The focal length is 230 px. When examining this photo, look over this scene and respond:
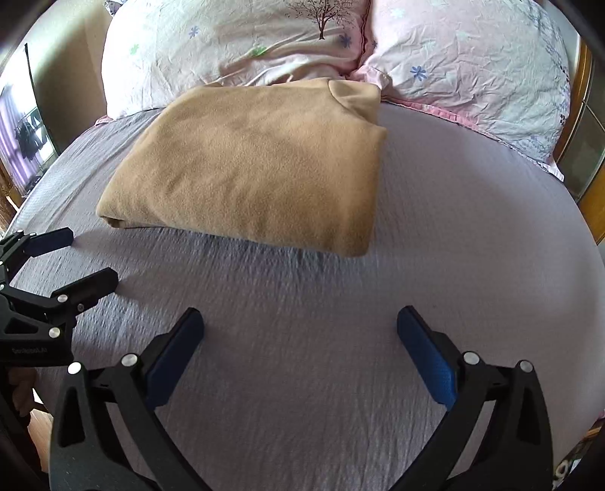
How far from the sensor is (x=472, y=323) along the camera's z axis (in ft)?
0.36

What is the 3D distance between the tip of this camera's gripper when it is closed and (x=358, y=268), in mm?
41

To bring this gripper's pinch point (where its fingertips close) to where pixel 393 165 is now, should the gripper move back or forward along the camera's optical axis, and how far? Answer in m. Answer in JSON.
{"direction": "forward", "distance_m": 0.067}

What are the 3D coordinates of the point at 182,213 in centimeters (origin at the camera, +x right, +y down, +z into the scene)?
(-6.8, -1.9, 12.0)

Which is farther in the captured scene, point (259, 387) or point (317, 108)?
point (317, 108)

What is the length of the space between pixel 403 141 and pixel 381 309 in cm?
20.0

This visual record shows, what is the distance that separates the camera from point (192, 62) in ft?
0.80

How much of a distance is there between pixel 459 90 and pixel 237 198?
0.36m

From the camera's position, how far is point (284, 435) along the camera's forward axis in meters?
0.08

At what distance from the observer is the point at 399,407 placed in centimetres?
8.9

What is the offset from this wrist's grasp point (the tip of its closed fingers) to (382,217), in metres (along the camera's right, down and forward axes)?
(0.057, -0.058, 0.030)

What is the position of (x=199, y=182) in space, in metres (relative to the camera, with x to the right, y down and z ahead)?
(-0.059, -0.037, 0.122)

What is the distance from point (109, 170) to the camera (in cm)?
20.9

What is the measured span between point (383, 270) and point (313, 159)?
77mm

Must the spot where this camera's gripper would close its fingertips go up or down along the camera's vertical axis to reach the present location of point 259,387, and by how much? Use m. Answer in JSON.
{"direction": "down", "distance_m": 0.032}

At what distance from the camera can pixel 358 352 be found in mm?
108

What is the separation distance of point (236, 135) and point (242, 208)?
0.202 ft

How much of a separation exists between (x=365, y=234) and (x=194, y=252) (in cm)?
10.8

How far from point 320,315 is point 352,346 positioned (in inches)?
0.96

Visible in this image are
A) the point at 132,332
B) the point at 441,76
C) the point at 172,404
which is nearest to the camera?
the point at 172,404

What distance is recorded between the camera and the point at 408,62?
227 mm

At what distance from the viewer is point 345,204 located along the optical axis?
104 millimetres

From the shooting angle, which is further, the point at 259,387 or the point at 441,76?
the point at 441,76

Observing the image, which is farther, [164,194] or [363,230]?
[164,194]

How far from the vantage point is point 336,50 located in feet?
0.82

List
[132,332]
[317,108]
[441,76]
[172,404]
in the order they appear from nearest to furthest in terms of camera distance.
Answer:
[172,404] → [132,332] → [317,108] → [441,76]

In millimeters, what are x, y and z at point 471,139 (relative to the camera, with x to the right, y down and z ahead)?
(259, -164, 256)
